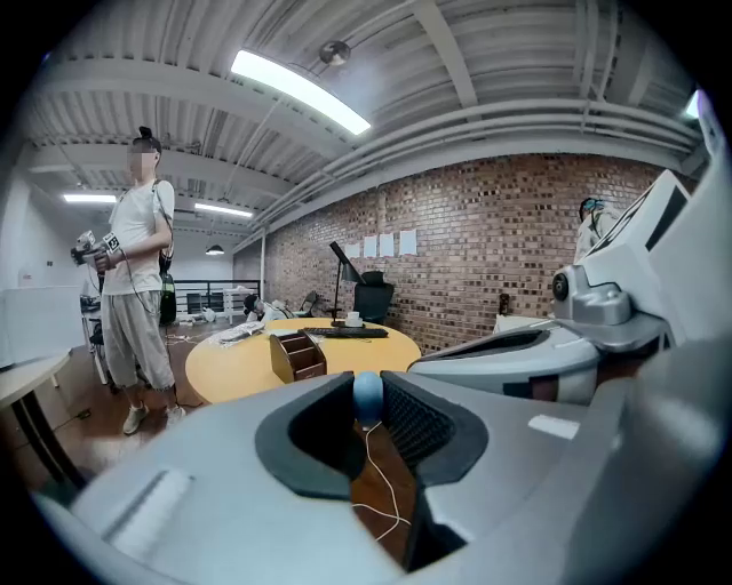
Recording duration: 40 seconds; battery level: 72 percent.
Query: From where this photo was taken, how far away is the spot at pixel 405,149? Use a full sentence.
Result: From the viewpoint of this photo, the spot at pixel 405,149 is 1.72 m away.
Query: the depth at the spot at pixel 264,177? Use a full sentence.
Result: The range from the camera to the spot at pixel 264,177 is 2.65 m.
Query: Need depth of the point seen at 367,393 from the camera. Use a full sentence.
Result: The distance from the camera to the point seen at 367,393 is 0.10 m.
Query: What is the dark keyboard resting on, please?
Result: The yellow table.
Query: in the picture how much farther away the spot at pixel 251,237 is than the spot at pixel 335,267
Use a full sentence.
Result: The extra depth of the spot at pixel 251,237 over the spot at pixel 335,267 is 1.70 m.
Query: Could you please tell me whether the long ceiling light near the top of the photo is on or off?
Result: It is on.
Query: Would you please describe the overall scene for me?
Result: This is an indoor workspace with a brick wall, exposed white ceiling pipes and bright lights. A yellow table holds a keyboard, a lamp and a brown compartmented organizer, while a person in a white T-shirt stands to the left holding a device. Grey robot parts and a gripper with dark fingers fill the foreground.
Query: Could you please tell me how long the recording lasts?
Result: The recording lasts 40 seconds.
